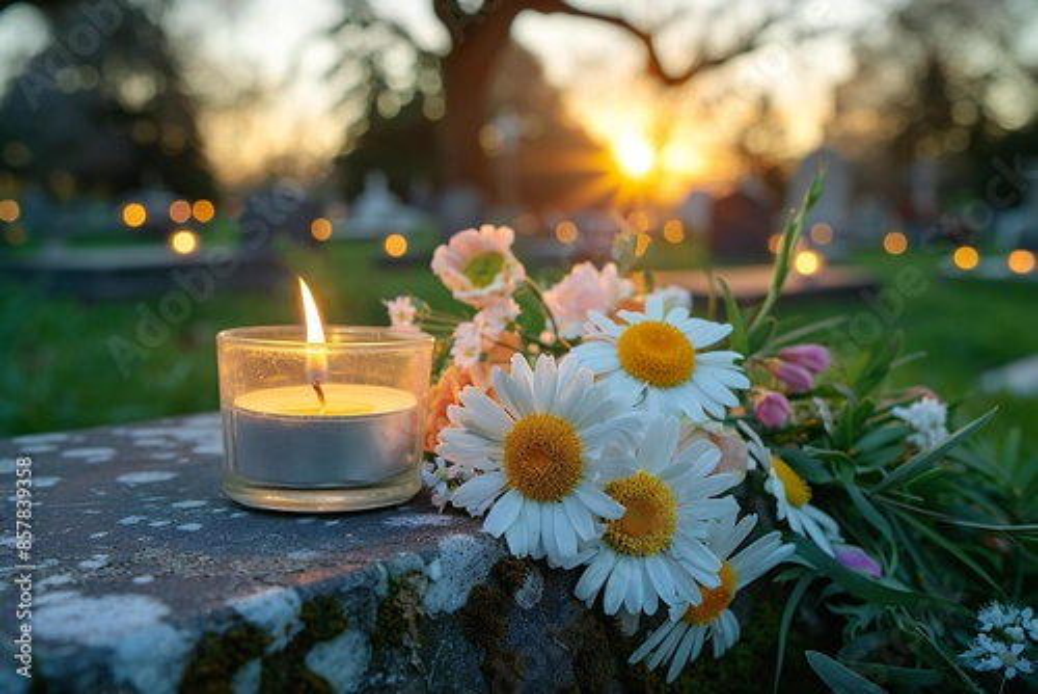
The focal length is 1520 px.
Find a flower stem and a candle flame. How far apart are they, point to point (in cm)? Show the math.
Flower stem: pixel (787, 250), depth ≈ 56.2 cm
Candle flame: pixel (314, 337), depth ≈ 48.2 cm
Gap across the image ≈ 16.8 cm
Depth gap = 56.2 − 48.2 = 8.0 cm
Distance = √(gap across the image² + depth gap²) = √(16.8² + 8.0²) = 18.6 cm
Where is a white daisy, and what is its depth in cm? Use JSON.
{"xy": [538, 456], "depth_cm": 45.1}
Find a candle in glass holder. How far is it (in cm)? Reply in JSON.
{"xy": [322, 416], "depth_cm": 45.6}
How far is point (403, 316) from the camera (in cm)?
55.2
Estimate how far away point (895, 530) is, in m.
0.550
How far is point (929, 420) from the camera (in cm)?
57.6
